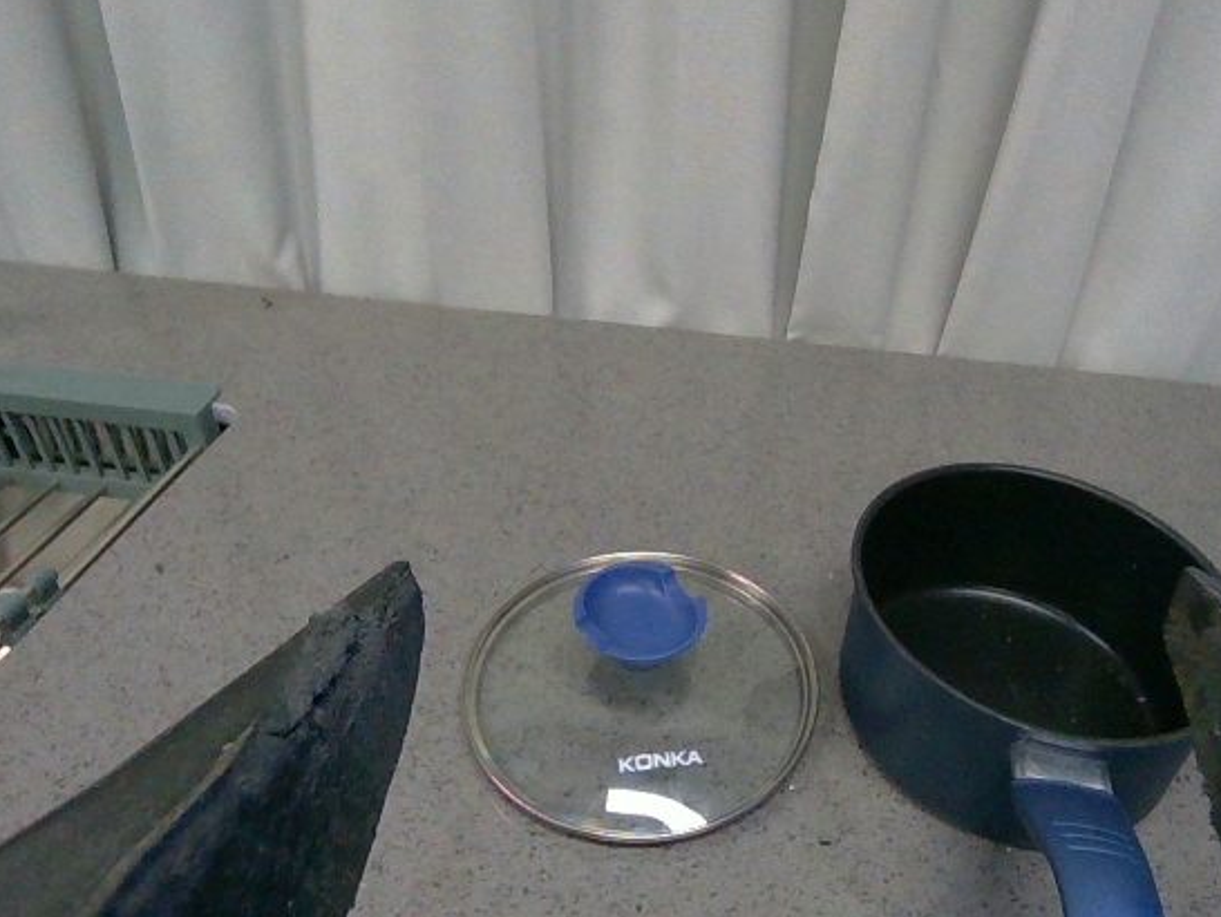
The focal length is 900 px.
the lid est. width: 17cm
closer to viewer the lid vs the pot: the pot
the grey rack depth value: 62cm
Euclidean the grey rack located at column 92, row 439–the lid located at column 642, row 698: 47cm
